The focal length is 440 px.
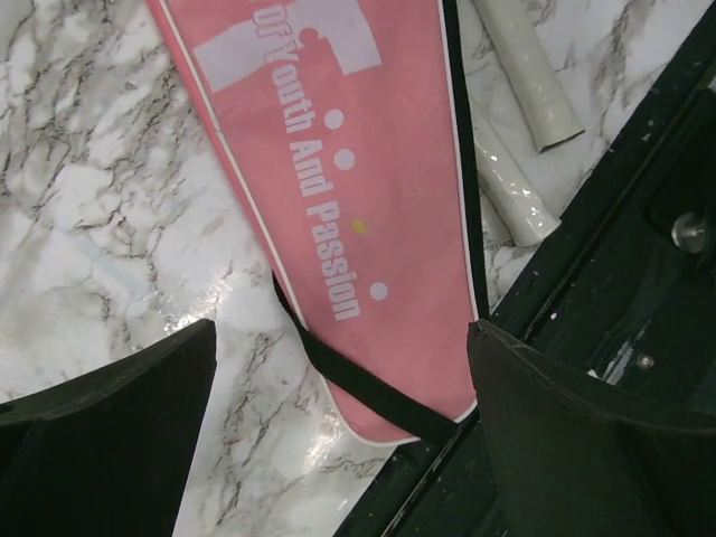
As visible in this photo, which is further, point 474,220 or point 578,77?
point 578,77

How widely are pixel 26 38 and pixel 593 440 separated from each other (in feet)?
1.15

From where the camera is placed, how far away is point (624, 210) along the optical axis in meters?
0.31

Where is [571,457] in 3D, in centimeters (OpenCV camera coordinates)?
(3.8, 3.3, 7.8)

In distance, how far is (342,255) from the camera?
0.832 ft

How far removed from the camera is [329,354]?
10.21 inches

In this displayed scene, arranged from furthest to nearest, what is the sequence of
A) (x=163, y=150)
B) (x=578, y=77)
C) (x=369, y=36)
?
(x=578, y=77) → (x=163, y=150) → (x=369, y=36)

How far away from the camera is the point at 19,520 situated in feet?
0.22

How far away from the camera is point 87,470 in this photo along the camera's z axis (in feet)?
0.26

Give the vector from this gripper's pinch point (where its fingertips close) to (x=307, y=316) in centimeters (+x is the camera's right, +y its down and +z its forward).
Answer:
(-2.6, 0.6, 11.2)

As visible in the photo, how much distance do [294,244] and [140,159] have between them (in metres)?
0.11

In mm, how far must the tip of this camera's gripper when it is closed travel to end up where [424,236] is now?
123

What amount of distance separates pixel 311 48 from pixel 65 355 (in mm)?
237

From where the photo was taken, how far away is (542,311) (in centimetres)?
30.7

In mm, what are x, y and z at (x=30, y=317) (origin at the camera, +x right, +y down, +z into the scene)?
(-201, 26, 264)

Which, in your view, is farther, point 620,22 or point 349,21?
point 620,22

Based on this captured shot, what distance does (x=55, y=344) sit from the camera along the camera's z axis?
0.872 ft

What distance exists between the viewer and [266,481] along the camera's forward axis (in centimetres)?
28.2

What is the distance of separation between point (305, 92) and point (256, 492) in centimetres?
25.1

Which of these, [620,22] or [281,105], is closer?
[281,105]

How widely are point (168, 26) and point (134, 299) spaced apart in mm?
166

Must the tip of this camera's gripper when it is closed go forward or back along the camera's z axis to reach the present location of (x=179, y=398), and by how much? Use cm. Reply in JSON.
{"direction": "back", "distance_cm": 3.3}

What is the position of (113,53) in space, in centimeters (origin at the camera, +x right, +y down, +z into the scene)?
(-15.4, -13.7, 26.9)

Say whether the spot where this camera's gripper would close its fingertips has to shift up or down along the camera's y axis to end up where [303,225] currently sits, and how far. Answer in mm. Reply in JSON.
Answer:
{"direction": "up", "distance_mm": 47}

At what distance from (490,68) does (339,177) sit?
0.461 ft

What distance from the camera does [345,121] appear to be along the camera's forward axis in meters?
0.25

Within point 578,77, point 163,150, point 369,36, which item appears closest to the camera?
point 369,36
